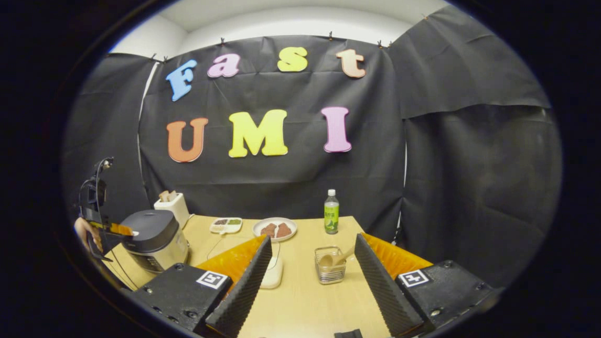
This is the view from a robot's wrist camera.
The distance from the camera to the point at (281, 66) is 33.9 inches.
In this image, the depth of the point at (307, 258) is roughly 19.8 inches.
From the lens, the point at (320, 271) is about 14.5 inches away.
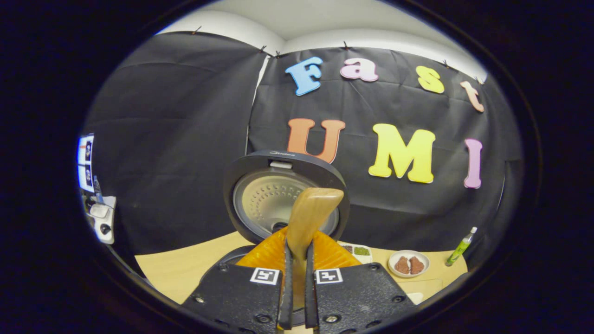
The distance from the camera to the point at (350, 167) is 27.0 inches.
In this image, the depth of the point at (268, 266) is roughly 2.9 inches.
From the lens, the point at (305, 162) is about 6.3 inches away.
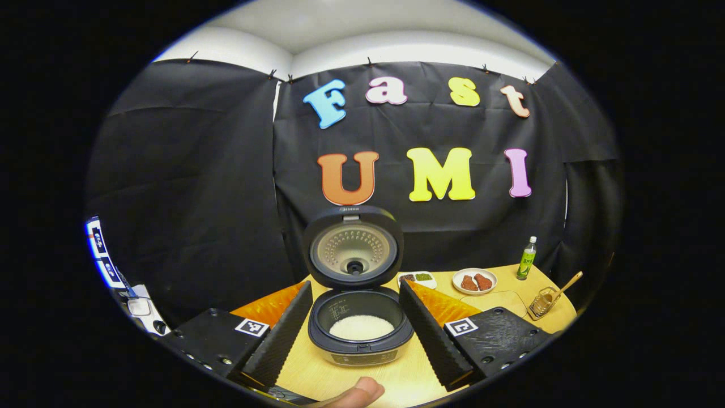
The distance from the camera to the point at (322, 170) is 35.8 inches.
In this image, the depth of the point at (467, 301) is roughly 18.8 inches.
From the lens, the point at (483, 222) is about 30.4 inches away.
